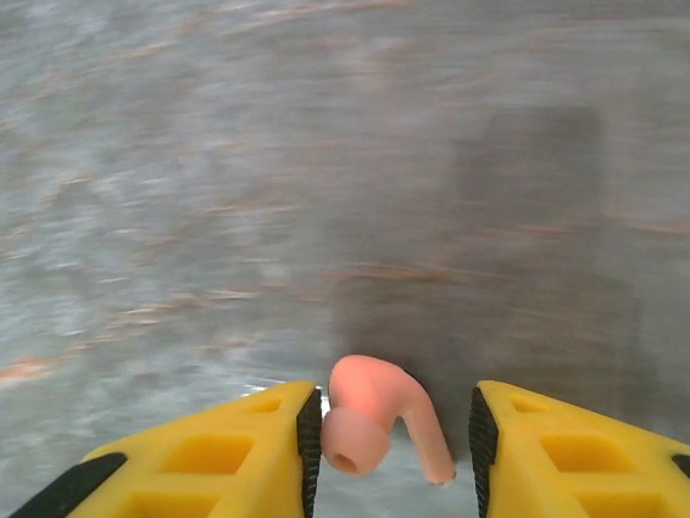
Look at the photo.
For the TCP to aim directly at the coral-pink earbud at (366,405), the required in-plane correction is 0.6 cm left and 0.0 cm down.
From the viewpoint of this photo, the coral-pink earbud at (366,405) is 9.3 cm away.
